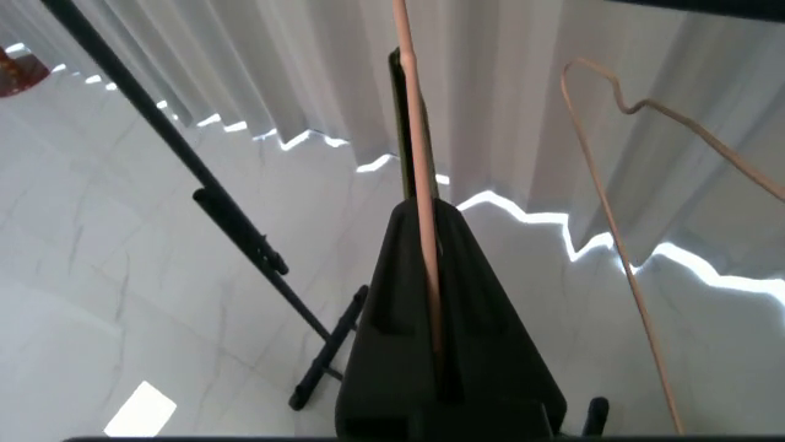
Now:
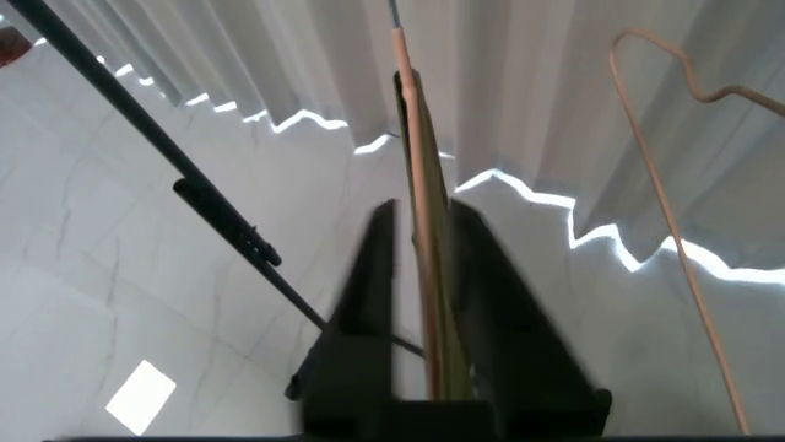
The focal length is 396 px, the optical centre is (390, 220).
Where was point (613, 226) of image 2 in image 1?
[608, 234]
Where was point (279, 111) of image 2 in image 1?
[288, 129]
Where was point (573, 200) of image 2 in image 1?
[566, 216]
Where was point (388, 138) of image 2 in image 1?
[389, 157]
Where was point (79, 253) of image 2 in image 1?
[89, 268]
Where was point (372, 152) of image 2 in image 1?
[374, 171]
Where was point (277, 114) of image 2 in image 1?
[286, 132]
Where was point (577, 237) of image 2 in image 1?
[576, 250]
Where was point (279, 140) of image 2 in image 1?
[286, 158]
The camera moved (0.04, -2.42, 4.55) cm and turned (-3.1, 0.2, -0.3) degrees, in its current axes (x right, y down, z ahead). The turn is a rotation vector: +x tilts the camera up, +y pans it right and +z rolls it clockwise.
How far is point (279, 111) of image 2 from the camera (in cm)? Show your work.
In image 1: (288, 129)
Lens distortion: small
Corrected for the turn = (288, 129) rotated by (3.1, -0.2, 0.3) degrees = (286, 105)
Shift in x = 286 - 279 = 7 px, too small to triangulate
Depth: about 154.3 cm
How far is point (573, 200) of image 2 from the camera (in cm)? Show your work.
In image 1: (566, 216)
Lens distortion: small
Corrected for the turn = (566, 216) rotated by (3.1, -0.2, 0.3) degrees = (565, 195)
Shift in x = 565 - 573 = -8 px, too small to triangulate
Depth: about 117.9 cm
